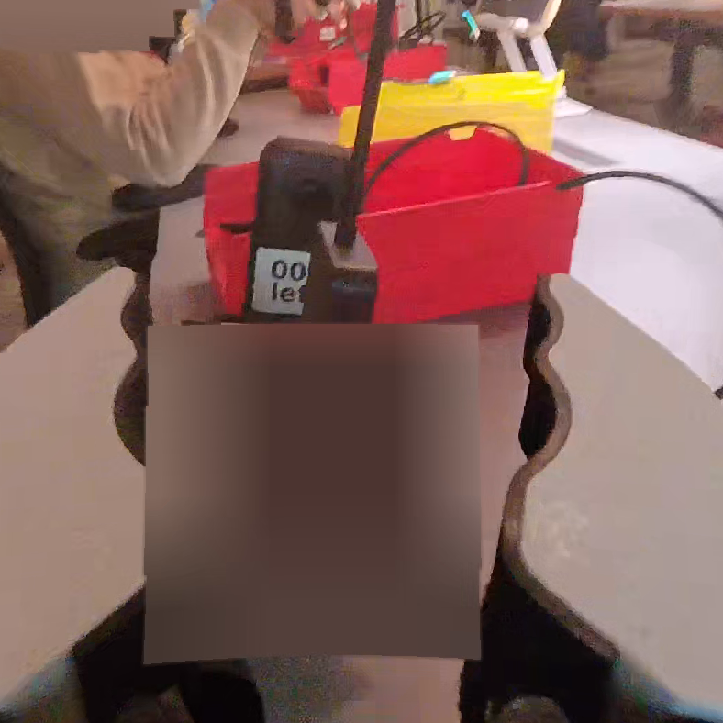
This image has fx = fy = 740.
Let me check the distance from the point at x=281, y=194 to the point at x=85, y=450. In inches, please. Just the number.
9.7

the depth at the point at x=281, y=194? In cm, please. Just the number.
31.8

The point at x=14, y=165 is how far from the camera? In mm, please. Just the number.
1025

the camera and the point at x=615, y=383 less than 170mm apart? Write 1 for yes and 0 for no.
1

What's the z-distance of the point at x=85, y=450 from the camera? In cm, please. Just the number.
8.6

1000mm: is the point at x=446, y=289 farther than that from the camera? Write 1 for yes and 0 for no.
0

